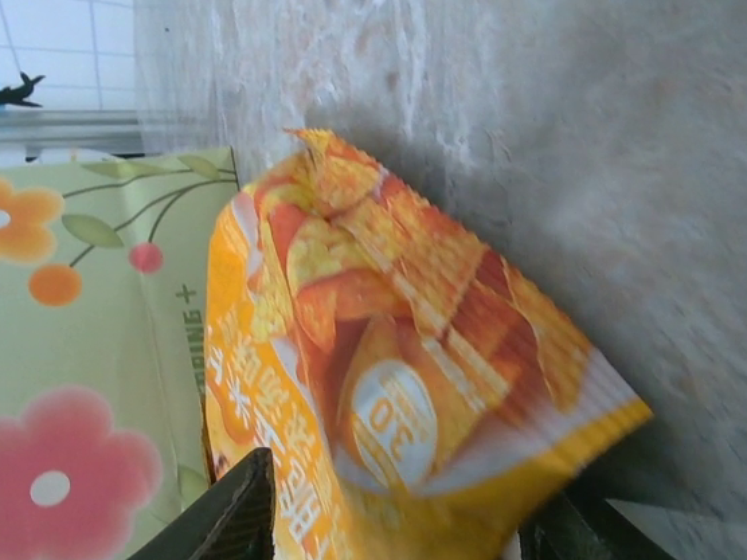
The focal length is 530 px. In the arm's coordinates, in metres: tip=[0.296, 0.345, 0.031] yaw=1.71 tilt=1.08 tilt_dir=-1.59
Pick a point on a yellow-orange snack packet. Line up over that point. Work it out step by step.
Yellow-orange snack packet: pixel (423, 395)
Going straight down, the gripper lands at: (399, 477)
Error right in the picture ≈ 0.009 m
Error up in the picture ≈ 0.022 m
Picture right, in the arm's axes = (cos(yaw), sin(yaw)) = (cos(1.71), sin(1.71)) = (-0.139, 0.990)
Picture up, in the arm's axes = (-sin(yaw), cos(yaw)) = (-0.990, -0.139)
Move = error right × picture right + error up × picture up = 0.009 × (-0.139, 0.990) + 0.022 × (-0.990, -0.139) = (-0.023, 0.006) m
Target = tip + move = (0.296, 0.345) + (-0.023, 0.006) = (0.273, 0.351) m
Length of the move = √((-0.023)² + 0.006²) = 0.024 m
Lined up already (within 0.02 m)? 0.024 ≥ 0.02, so no
